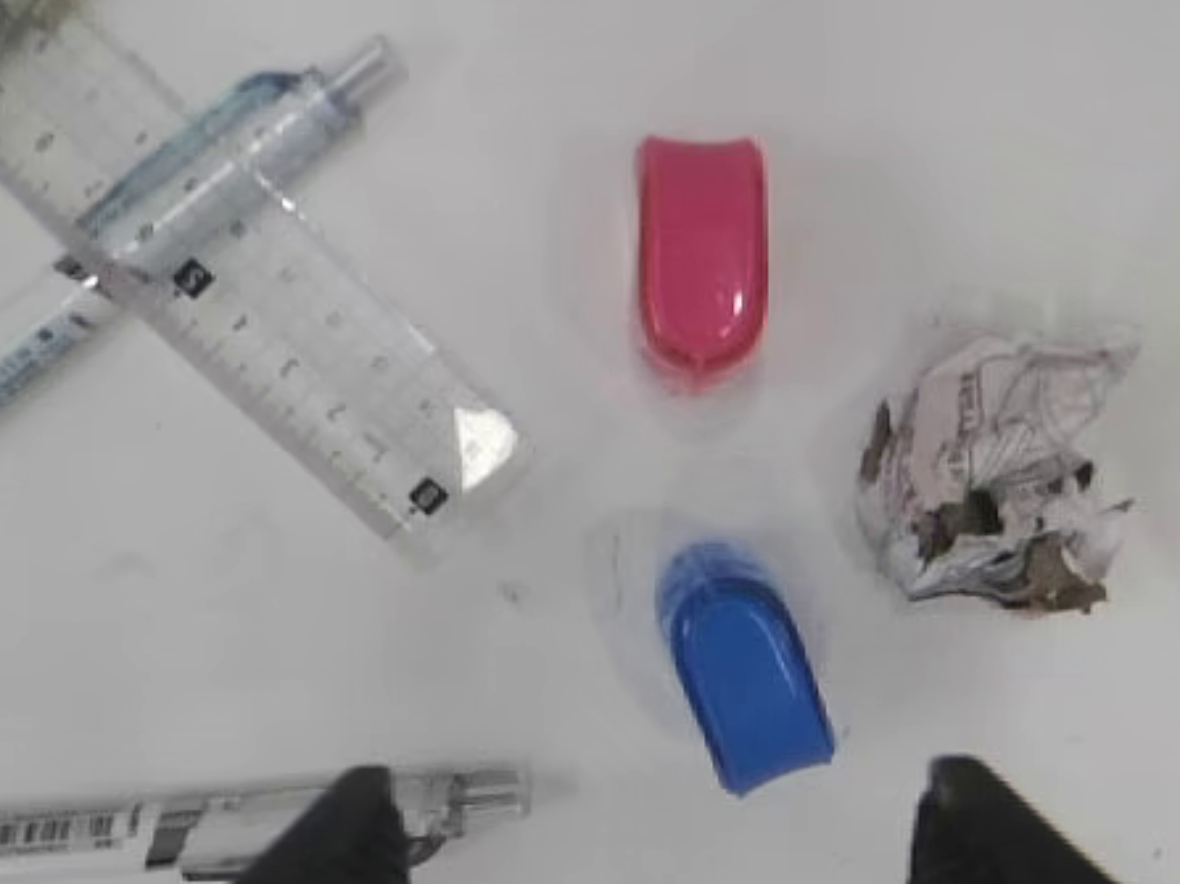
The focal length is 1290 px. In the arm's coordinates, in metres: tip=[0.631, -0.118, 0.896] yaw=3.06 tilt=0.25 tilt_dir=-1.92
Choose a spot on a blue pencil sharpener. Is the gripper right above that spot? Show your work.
Blue pencil sharpener: pixel (743, 668)
Spot straight below the gripper: (603, 565)
Gap right in the picture: about 0.019 m
Gap up in the picture: about -0.008 m
Picture right, in the arm's axes = (cos(yaw), sin(yaw)) = (cos(3.06), sin(3.06)) = (-0.997, 0.082)
Picture up, in the arm's axes = (-sin(yaw), cos(yaw)) = (-0.082, -0.997)
Move = gap right * picture right + gap up * picture up = 0.019 * (-0.997, 0.082) + (-0.008) * (-0.082, -0.997) = (-0.018, 0.010) m
Target = tip + move = (0.631, -0.118) + (-0.018, 0.010) = (0.613, -0.108) m
Length of the move = sqrt((-0.018)^2 + 0.010^2) = 0.021 m
Lined up (within 0.02 m)? 0.021 >= 0.02, so no
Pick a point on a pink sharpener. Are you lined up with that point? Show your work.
Pink sharpener: pixel (698, 252)
Spot straight below the gripper: (603, 565)
Gap right in the picture: about 0.013 m
Gap up in the picture: about 0.052 m
Picture right, in the arm's axes = (cos(yaw), sin(yaw)) = (cos(3.06), sin(3.06)) = (-0.997, 0.082)
Picture up, in the arm's axes = (-sin(yaw), cos(yaw)) = (-0.082, -0.997)
Move = gap right * picture right + gap up * picture up = 0.013 * (-0.997, 0.082) + 0.052 * (-0.082, -0.997) = (-0.017, -0.051) m
Target = tip + move = (0.631, -0.118) + (-0.017, -0.051) = (0.614, -0.169) m
Length of the move = sqrt((-0.017)^2 + (-0.051)^2) = 0.054 m
Lined up (within 0.02 m)? 0.054 >= 0.02, so no
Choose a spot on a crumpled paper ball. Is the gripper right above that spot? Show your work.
Crumpled paper ball: pixel (993, 465)
Spot straight below the gripper: (603, 565)
Gap right in the picture: about 0.056 m
Gap up in the picture: about 0.022 m
Picture right, in the arm's axes = (cos(yaw), sin(yaw)) = (cos(3.06), sin(3.06)) = (-0.997, 0.082)
Picture up, in the arm's axes = (-sin(yaw), cos(yaw)) = (-0.082, -0.997)
Move = gap right * picture right + gap up * picture up = 0.056 * (-0.997, 0.082) + 0.022 * (-0.082, -0.997) = (-0.058, -0.017) m
Target = tip + move = (0.631, -0.118) + (-0.058, -0.017) = (0.573, -0.135) m
Length of the move = sqrt((-0.058)^2 + (-0.017)^2) = 0.060 m
Lined up (within 0.02 m)? 0.060 >= 0.02, so no
